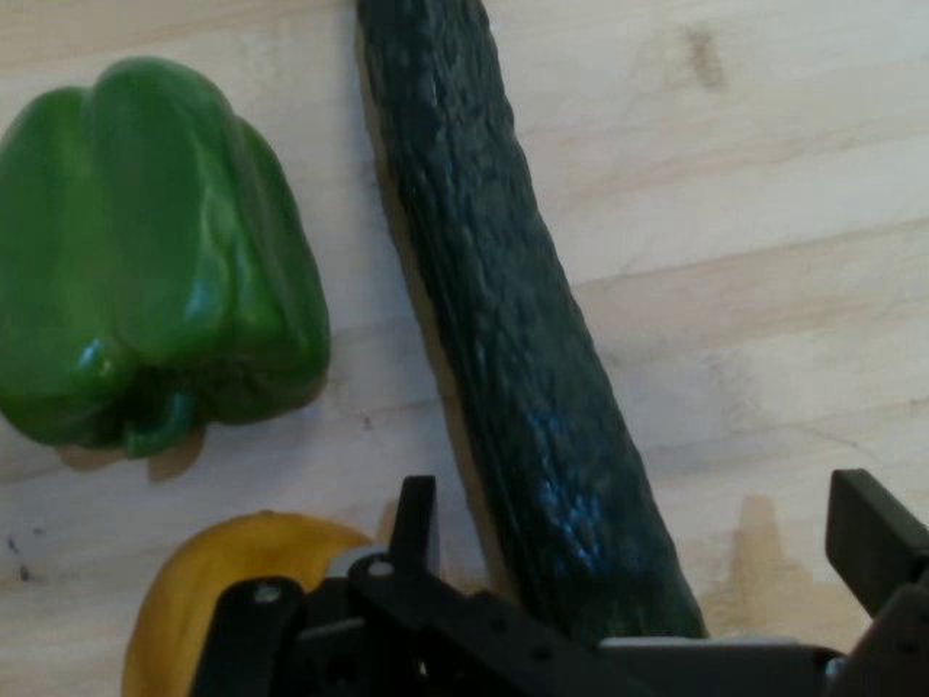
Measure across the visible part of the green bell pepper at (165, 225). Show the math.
True size ≈ 9.0 cm
Endpoints: (165, 60), (165, 449)
Apparent size = 449 − 60 = 389 px
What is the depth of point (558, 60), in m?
0.268
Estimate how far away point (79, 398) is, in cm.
18.3
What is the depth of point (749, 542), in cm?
23.4
